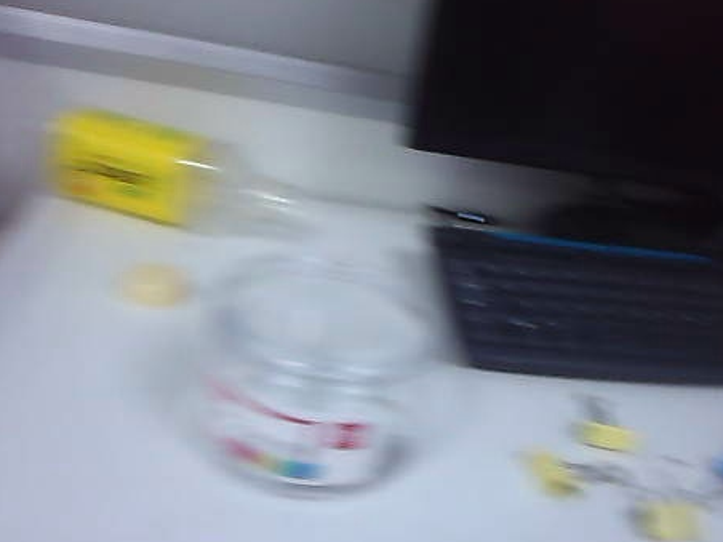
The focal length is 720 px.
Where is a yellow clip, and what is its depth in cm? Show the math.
Location: (602, 437)
Edges: (581, 432), (636, 443)
Size in the image = √((636 - 581)² + (443 - 432)²) = 56 px
Real size ≈ 2.9 cm
Distance = focal length × real size / size in the image = 720 × 2.9 / 56 = 37.3 cm
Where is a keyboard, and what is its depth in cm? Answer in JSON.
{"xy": [543, 306], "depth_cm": 45.4}
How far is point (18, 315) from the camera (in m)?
0.37
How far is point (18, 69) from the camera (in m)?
0.52
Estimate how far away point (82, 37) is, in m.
0.52
